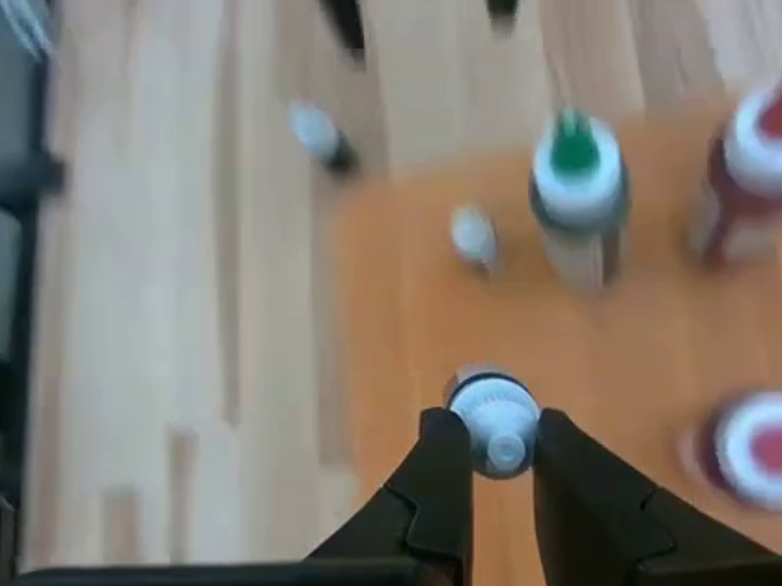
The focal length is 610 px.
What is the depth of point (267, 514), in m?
0.302
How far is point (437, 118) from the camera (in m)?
0.318
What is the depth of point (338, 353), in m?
0.308
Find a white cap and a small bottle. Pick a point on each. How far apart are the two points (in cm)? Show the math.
White cap: pixel (777, 420), depth ≈ 16.1 cm
Small bottle: pixel (771, 148), depth ≈ 17.4 cm
Offset in the image plane ≈ 7.7 cm
Depth offset = 17.4 − 16.1 = 1.3 cm
Total distance = √(offset in the image plane² + depth offset²) = √(7.7² + 1.3²) = 7.8 cm
